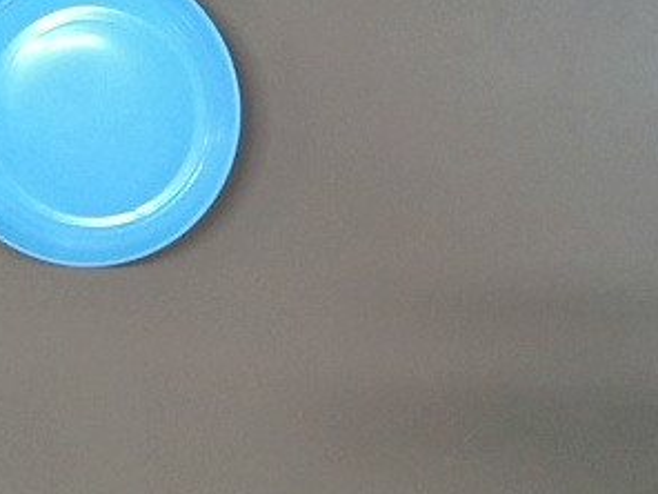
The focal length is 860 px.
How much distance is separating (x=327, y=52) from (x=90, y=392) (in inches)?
11.12

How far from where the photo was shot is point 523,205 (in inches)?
23.29

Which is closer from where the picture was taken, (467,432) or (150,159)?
(150,159)

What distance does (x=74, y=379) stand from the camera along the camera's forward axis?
22.97 inches

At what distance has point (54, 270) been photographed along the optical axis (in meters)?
0.569

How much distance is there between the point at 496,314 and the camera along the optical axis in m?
0.603

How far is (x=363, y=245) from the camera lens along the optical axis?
58.6 cm

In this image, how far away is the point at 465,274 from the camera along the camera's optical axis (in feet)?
1.957

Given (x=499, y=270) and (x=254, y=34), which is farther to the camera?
(x=499, y=270)

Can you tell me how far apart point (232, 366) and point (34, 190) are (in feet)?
0.588

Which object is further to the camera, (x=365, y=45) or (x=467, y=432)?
(x=467, y=432)

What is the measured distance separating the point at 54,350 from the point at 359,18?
0.303 metres

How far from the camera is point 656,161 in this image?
0.595 metres

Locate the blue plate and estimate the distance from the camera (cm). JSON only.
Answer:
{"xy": [85, 107], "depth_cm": 54.7}

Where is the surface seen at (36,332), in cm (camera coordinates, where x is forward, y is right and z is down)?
(57.5, -20.1, 5.9)

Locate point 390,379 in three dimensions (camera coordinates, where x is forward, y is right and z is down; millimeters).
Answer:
(605, 41, 91)

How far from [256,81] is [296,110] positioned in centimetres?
3.2

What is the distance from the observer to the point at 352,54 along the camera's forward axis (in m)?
0.563
